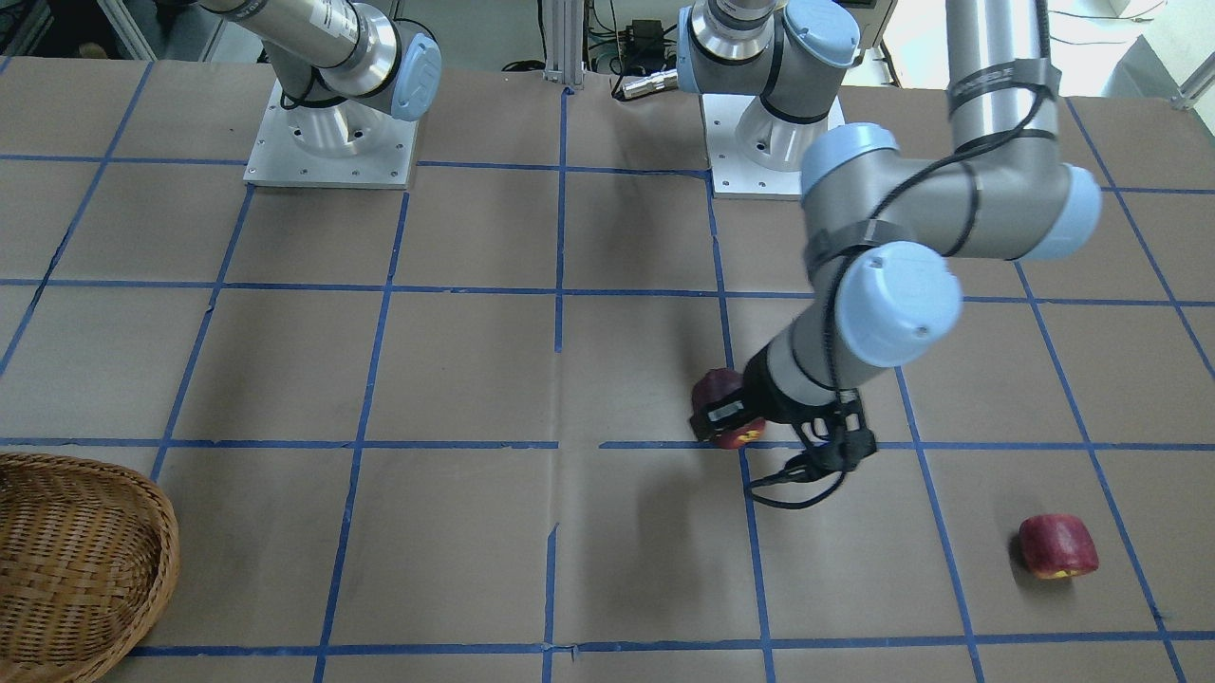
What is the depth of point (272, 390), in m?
0.871
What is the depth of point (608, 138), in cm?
114.0
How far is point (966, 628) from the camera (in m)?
0.766
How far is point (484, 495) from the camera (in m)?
0.816
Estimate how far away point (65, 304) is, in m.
0.919
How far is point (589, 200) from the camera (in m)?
1.060
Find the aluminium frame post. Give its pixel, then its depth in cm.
(564, 18), 108.7 cm
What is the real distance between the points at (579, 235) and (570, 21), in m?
0.374
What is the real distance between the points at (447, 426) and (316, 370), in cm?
19.9
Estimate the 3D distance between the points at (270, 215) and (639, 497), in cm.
70.9
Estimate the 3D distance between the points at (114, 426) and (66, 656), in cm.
27.2
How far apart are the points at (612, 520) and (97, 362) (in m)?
0.713
